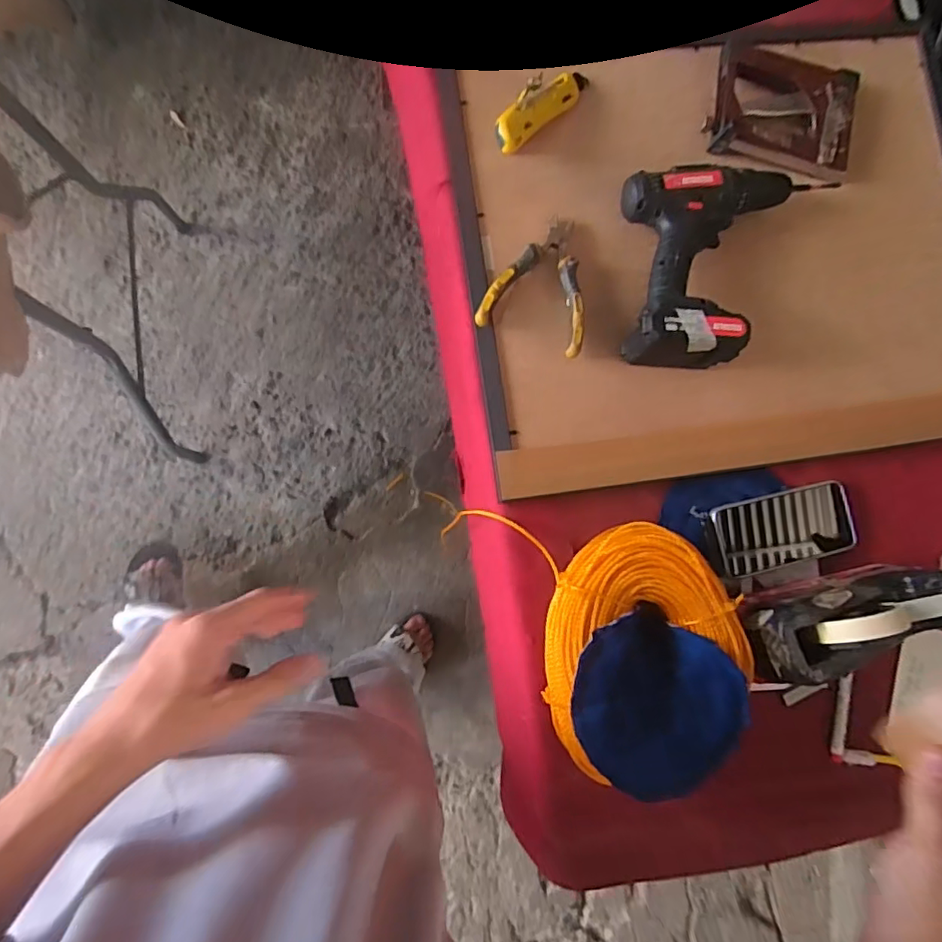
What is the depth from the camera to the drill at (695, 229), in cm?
57.8
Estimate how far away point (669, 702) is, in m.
0.454
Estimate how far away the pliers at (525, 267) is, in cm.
57.6
